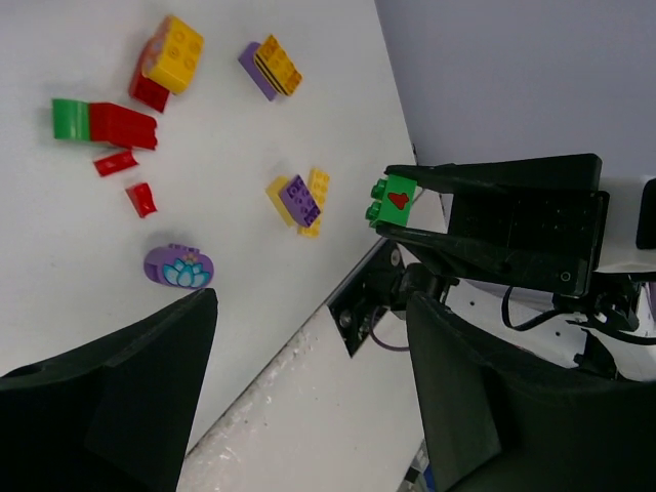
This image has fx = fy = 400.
- If the photo were cut vertically halfway between the green brick at pixel <69, 113> and the purple brick at pixel <297, 199>, would the purple brick at pixel <297, 199> be on the right or left piece?
A: right
B: left
- A: right
- Someone ordered these by distance from the lens, farthest first: the green brick at pixel <69, 113>, then the purple brick at pixel <297, 199>. Is that wrong or correct?
A: correct
B: wrong
- B: wrong
- If x increases rightward in the image, is the image x of the green brick at pixel <69, 113> minus the image x of the purple brick at pixel <297, 199> positive or negative?
A: positive
B: negative
- B: negative
- If the gripper traveled in a straight line from the camera to each object, which trip would be longer, the green brick at pixel <69, 113> or the purple brick at pixel <297, 199>?
A: the green brick
B: the purple brick
- B: the purple brick
